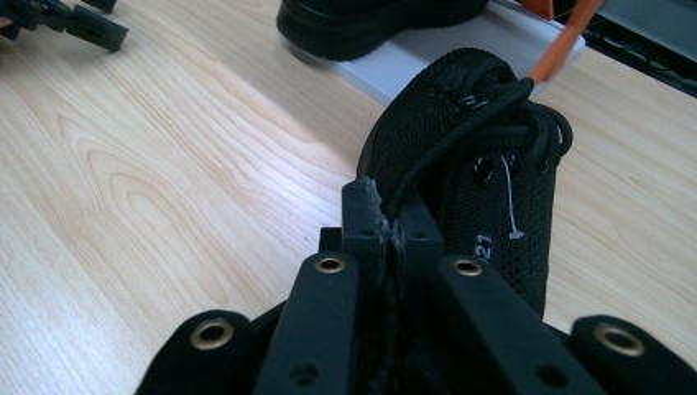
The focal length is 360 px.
Checking: how far is the spot at x=347, y=297 from my camera right now?
[A] 6.5 cm
[B] 1.5 cm
[C] 13.8 cm
[D] 3.1 cm
Answer:
[A]
What's farther from the viewpoint: the spot at x=638, y=226 or the spot at x=286, y=234?
[A] the spot at x=638, y=226
[B] the spot at x=286, y=234
Answer:
[A]
What's the camera depth reading for the spot at x=582, y=152?
[A] 15.4 cm
[B] 30.8 cm
Answer:
[B]
Estimate the distance that separates the spot at x=347, y=297 and the spot at x=286, y=234.
[A] 7.4 cm
[B] 4.8 cm
[C] 11.3 cm
[D] 17.2 cm
Answer:
[D]
Can you estimate how far the spot at x=268, y=209 is from the spot at x=582, y=152?
[A] 17.5 cm
[B] 7.4 cm
[C] 27.0 cm
[D] 11.4 cm
Answer:
[C]
Can you measure the spot at x=234, y=27 to the spot at x=638, y=226?
[A] 39.5 cm
[B] 68.7 cm
Answer:
[A]
Judging by depth only, is the spot at x=270, y=178 nearer to the viewer than the spot at x=234, y=27?
[A] Yes
[B] No
Answer:
[A]
